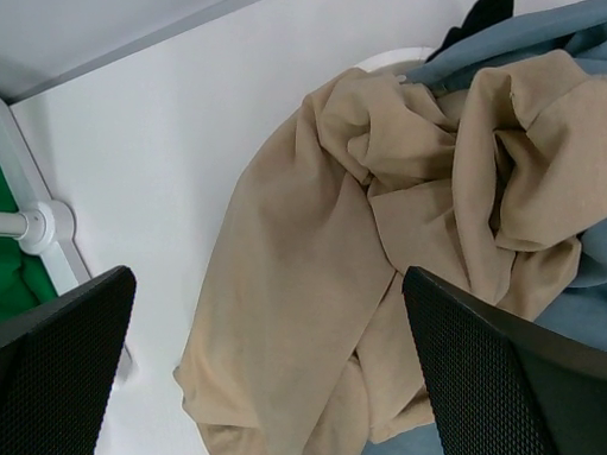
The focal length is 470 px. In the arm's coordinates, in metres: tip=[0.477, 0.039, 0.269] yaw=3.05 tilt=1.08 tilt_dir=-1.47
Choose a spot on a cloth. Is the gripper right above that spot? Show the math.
Cloth: at (601, 275)
Where the gripper would land: (339, 278)
Gap right in the picture ≈ 0.130 m
Gap up in the picture ≈ 0.000 m
Picture right, in the arm's axes = (cos(yaw), sin(yaw)) = (cos(3.05), sin(3.05)) = (-0.996, 0.091)
Picture up, in the arm's axes = (-sin(yaw), cos(yaw)) = (-0.091, -0.996)
Move = gap right × picture right + gap up × picture up = 0.130 × (-0.996, 0.091) + 0.000 × (-0.091, -0.996) = (-0.129, 0.012) m
New position = tip + move = (0.477, 0.039) + (-0.129, 0.012) = (0.348, 0.051) m
Distance to move = √((-0.129)² + 0.012²) = 0.130 m
Lined up (within 0.02 m)? 0.130 ≥ 0.02, so no
